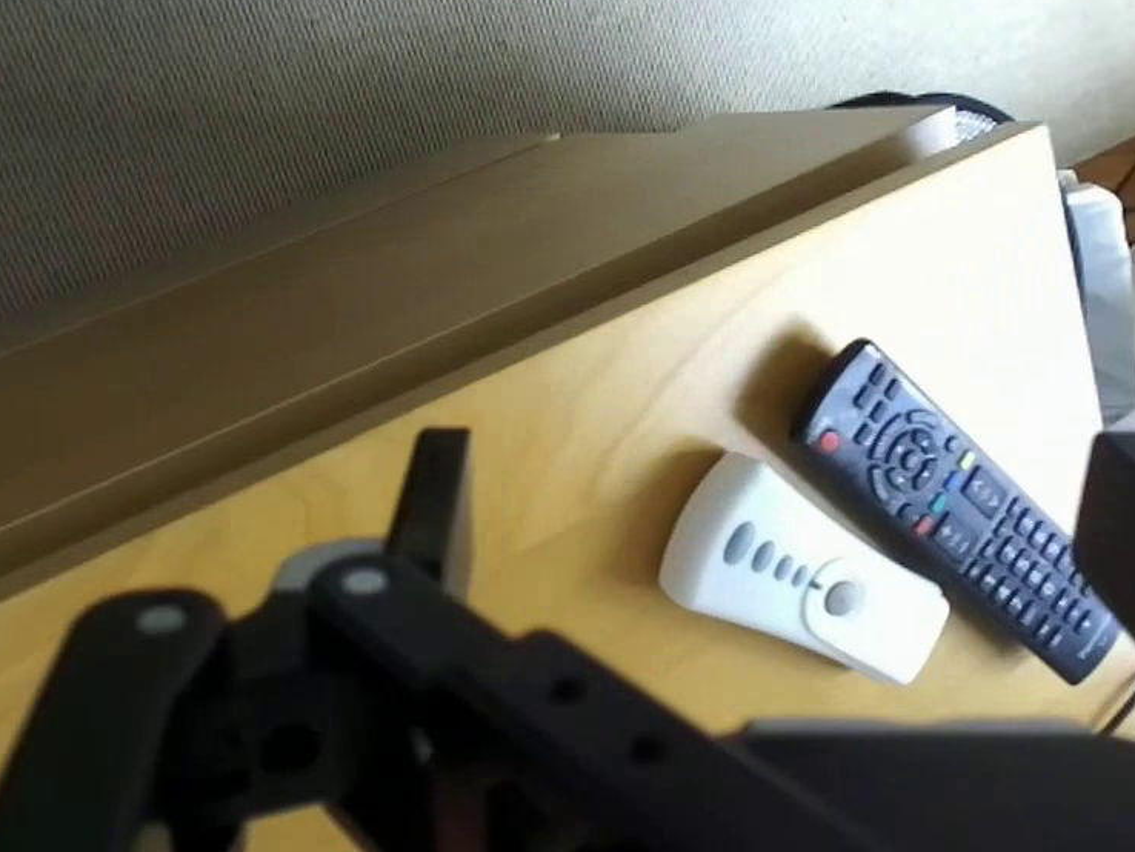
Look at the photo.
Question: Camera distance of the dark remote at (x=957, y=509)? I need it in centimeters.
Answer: Somewhere near 45.2 cm.

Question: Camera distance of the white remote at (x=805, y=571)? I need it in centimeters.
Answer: Somewhere near 41.7 cm.

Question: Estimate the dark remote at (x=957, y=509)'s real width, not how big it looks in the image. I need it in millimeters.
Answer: Approximately 55 mm.

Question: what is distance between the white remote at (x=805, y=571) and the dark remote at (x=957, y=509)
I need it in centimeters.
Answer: Just about 7.9 cm.

